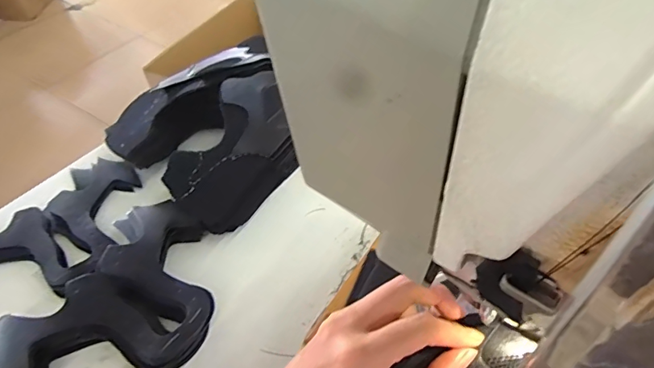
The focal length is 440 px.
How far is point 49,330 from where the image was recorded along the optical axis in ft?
1.443

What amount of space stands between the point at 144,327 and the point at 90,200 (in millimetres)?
228

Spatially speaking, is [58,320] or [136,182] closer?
[58,320]

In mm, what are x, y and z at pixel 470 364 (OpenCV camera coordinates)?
(81, 102, 241)

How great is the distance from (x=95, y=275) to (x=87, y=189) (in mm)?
174

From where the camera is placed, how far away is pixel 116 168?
64.5cm

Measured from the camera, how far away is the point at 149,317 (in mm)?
482

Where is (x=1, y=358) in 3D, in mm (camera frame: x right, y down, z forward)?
(-285, 155, 428)

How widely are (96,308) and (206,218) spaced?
0.136m

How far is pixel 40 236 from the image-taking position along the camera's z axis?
21.75 inches

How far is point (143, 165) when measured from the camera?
0.597 m

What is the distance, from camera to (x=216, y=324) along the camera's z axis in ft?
1.577

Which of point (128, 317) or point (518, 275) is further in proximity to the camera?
point (128, 317)

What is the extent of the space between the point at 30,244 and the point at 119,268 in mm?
138

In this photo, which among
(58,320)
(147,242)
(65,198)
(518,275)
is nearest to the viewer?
(518,275)

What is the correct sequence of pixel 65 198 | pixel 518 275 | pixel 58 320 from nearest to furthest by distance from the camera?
pixel 518 275 < pixel 58 320 < pixel 65 198

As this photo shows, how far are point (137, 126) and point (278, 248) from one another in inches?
9.68

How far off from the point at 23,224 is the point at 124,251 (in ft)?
0.532

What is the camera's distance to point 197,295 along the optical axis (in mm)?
465

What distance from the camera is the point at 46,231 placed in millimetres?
556

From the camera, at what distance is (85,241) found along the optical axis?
55.1 cm

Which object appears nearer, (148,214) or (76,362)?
(76,362)

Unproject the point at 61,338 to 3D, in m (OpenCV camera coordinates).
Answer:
(-0.245, 0.145, 0.446)
